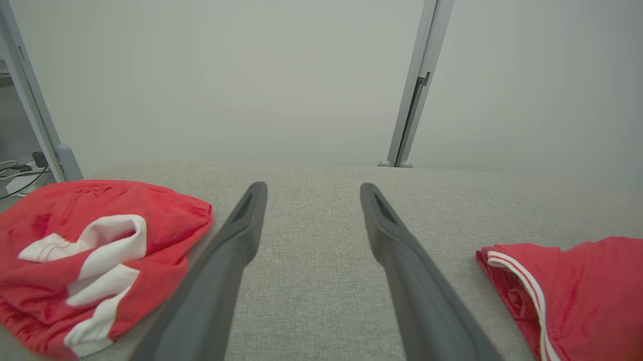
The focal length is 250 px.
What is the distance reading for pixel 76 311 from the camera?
156 millimetres

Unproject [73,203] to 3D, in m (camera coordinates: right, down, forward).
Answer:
(-0.238, 0.028, 0.227)

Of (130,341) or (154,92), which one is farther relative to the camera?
(154,92)

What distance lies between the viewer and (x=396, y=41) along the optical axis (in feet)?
1.961

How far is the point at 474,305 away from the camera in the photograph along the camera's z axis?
207 mm

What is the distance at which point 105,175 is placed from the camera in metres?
0.385

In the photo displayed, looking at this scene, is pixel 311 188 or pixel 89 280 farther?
pixel 311 188

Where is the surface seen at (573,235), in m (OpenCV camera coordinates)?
(0.320, 0.078, 0.295)

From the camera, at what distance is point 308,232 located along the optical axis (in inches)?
10.75

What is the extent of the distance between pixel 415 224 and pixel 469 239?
0.061 metres

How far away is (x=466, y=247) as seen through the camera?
0.266 m

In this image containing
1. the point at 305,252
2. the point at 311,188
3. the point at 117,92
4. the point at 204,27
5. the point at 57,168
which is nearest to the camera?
the point at 305,252

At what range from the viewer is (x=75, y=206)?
0.740ft

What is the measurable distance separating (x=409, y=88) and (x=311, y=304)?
0.619 m

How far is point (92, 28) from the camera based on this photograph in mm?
554

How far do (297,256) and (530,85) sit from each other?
80.2 centimetres

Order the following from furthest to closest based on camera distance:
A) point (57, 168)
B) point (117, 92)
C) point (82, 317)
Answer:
point (57, 168) > point (117, 92) > point (82, 317)

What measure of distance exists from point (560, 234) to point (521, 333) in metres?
0.185

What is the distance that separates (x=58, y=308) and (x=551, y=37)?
0.993 metres

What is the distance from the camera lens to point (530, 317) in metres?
0.189

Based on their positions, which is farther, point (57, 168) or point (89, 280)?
point (57, 168)

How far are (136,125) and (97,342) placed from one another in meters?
0.686

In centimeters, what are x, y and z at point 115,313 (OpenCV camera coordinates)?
(-13.0, 8.9, 15.1)
